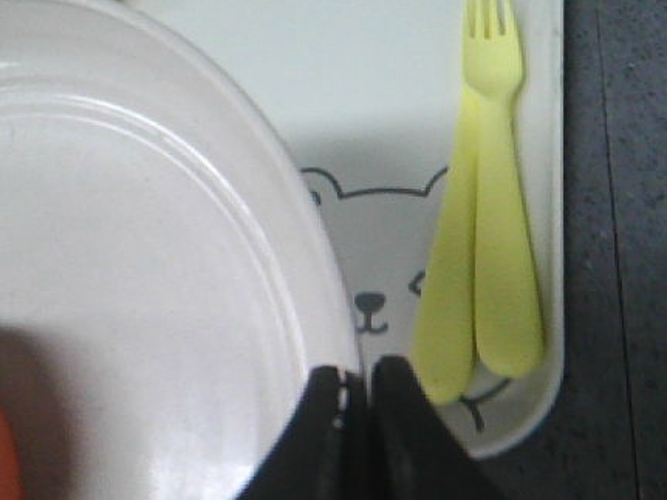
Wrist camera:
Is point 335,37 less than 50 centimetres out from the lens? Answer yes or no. yes
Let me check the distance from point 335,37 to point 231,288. 21.1 centimetres
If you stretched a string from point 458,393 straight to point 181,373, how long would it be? 11.7 centimetres
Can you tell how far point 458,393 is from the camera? 24.4 centimetres
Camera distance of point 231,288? 15.0 centimetres
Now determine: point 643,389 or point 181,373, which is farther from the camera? point 643,389
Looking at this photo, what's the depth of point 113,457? 15.5 centimetres
